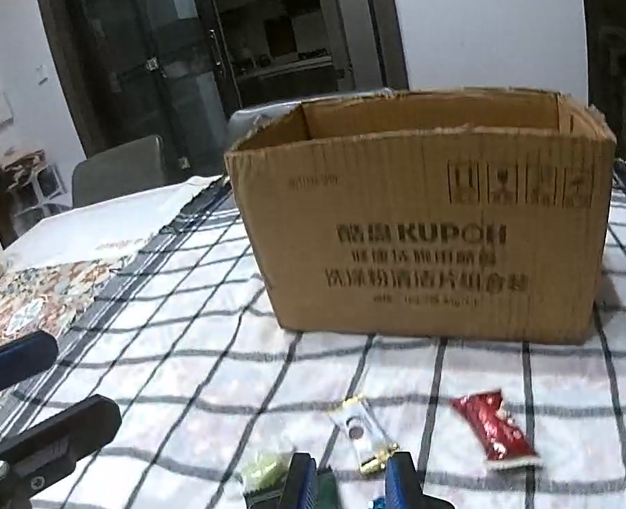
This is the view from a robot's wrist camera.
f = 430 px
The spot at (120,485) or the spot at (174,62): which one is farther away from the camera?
The spot at (174,62)
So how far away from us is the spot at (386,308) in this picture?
Roughly 287 millimeters
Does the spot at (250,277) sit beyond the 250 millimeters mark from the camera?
Yes
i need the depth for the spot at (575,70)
Roughly 1074 millimeters
